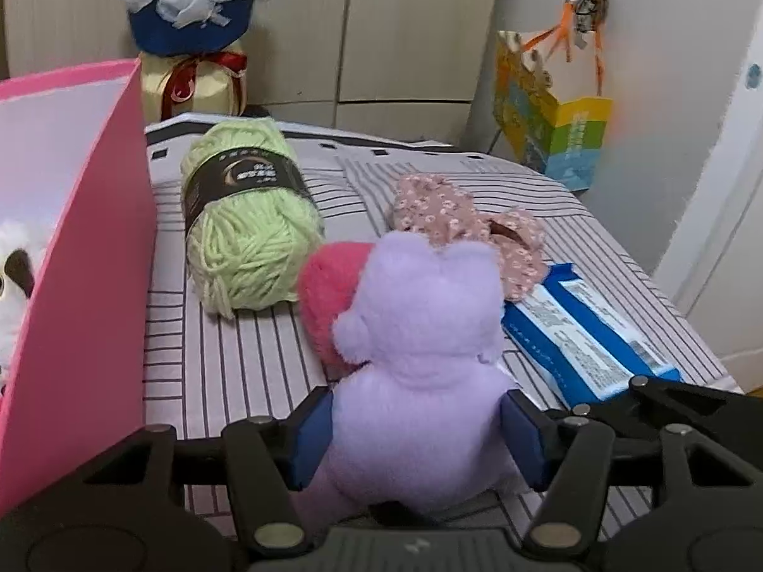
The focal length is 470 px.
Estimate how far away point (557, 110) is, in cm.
64.0
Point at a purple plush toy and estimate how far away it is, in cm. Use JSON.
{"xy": [419, 378], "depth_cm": 14.6}
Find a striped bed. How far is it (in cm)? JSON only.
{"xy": [232, 354], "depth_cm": 22.2}
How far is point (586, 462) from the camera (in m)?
0.085
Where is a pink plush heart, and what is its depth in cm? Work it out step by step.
Pixel: (325, 303)
Edges: (318, 355), (340, 242)
Size in pixels = sqrt((340 - 318)^2 + (355 - 242)^2) = 115 px
True size: about 5.1 cm
Depth = focal length * true size / size in pixels = 470 * 5.1 / 115 = 20.8 cm
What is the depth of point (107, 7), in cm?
61.6
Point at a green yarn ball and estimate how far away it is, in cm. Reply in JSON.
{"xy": [248, 228], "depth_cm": 20.6}
